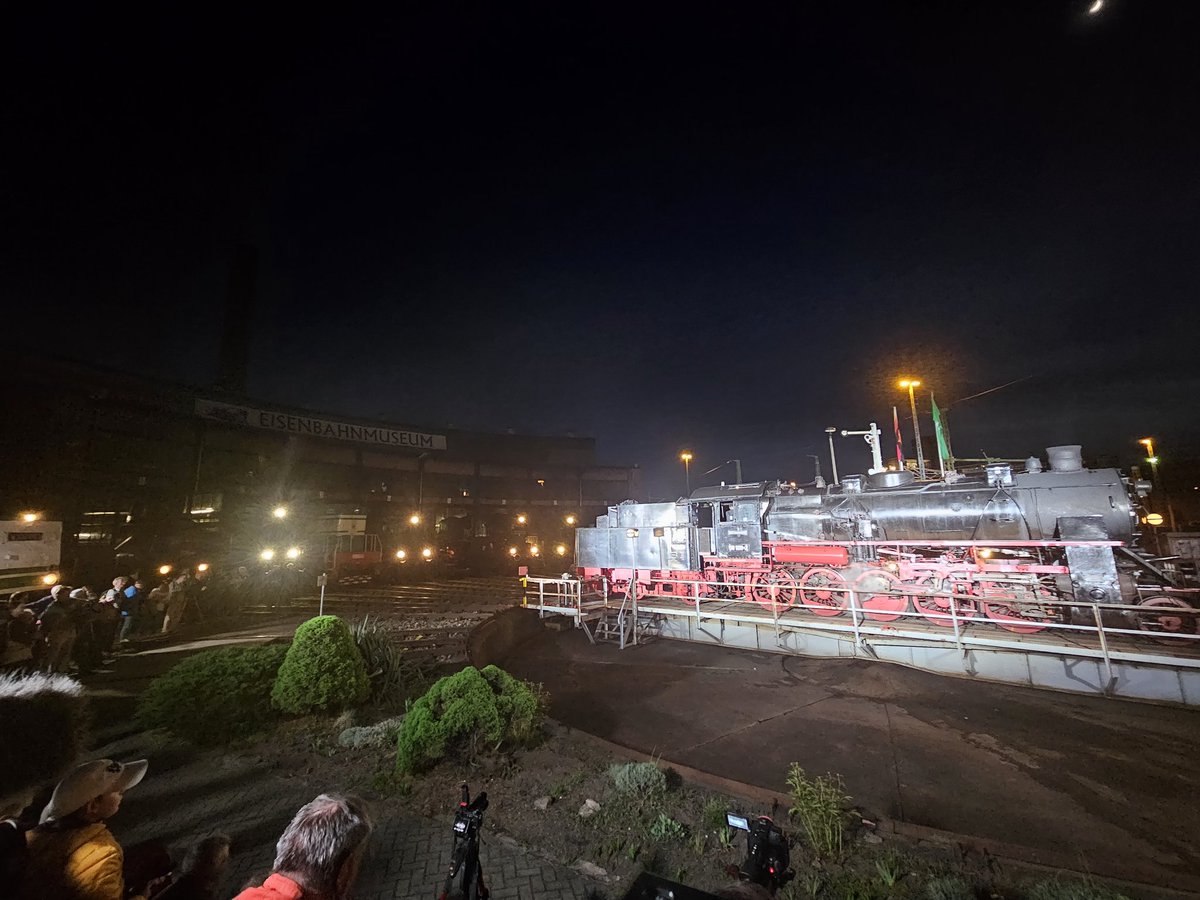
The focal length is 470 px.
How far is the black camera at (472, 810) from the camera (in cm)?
291.6
